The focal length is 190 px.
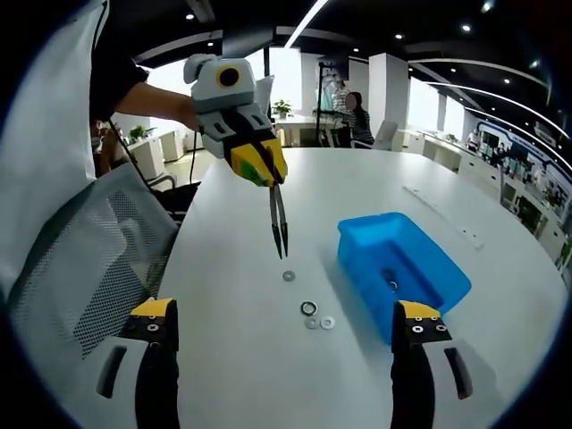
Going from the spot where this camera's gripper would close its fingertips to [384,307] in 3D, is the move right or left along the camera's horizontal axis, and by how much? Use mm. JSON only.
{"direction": "right", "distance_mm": 92}

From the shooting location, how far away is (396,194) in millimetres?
433

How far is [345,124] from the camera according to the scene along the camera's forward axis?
2.245m

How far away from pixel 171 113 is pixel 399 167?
757mm

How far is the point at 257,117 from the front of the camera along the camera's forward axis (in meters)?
0.197

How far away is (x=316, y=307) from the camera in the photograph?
0.631 feet

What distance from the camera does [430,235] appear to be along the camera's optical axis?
290 mm

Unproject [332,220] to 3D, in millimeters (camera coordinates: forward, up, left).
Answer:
(336, -3, -82)

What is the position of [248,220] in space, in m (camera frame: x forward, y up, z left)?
(0.337, -0.003, 0.069)

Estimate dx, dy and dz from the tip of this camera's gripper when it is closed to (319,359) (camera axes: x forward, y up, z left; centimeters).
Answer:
(1.5, -7.2, -2.6)

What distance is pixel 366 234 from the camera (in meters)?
0.257

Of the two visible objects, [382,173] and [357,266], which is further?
[382,173]

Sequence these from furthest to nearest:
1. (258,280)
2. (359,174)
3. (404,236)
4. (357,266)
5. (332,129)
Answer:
1. (332,129)
2. (359,174)
3. (404,236)
4. (258,280)
5. (357,266)

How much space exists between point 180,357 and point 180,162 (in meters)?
4.163

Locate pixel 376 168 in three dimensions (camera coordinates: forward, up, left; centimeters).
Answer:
(60.5, 17.9, -31.9)

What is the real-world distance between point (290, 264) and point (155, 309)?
0.616ft

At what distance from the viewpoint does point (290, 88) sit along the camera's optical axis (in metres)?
3.544

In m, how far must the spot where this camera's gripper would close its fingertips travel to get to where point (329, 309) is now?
0.086

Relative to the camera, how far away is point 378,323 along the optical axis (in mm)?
163

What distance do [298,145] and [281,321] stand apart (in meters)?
3.102

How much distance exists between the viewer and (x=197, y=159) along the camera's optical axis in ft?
11.159

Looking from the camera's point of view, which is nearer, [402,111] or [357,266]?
[357,266]

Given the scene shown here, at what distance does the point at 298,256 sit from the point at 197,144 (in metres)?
4.664

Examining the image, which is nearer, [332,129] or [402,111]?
[332,129]

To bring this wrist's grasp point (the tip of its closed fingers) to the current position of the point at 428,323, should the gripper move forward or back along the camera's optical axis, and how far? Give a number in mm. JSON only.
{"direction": "back", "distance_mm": 62}

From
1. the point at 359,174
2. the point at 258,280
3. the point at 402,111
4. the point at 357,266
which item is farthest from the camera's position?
the point at 402,111

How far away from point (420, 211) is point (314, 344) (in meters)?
0.379
